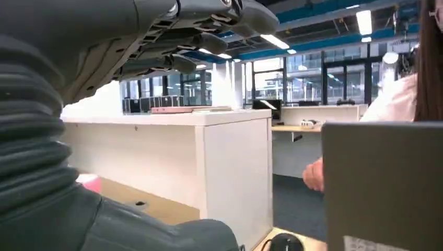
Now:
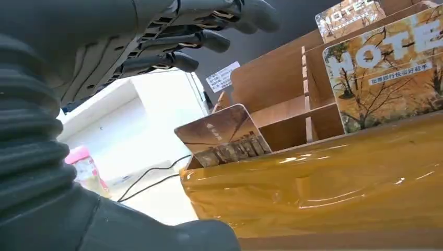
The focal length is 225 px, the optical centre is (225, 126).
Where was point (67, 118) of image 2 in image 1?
[86, 119]
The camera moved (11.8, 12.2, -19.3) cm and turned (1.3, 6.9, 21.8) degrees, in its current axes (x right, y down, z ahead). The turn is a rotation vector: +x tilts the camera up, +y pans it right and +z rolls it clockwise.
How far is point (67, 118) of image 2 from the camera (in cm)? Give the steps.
In image 1: (86, 119)
Lens distortion: small
With the camera's turn undone = (86, 119) rotated by (-1.3, -6.9, -21.8) degrees = (55, 186)
Shift in y = 186 - 118 = 68 px
Pixels from centre = 186 - 126 = 60 px
Depth = (focal length · move down - pixels from centre · move ahead) / shift = (225 · 12.2 - 60 · (-19.3)) / 68 = (2745 - (-1158)) / 68 = 3903 / 68 = 57.4 cm
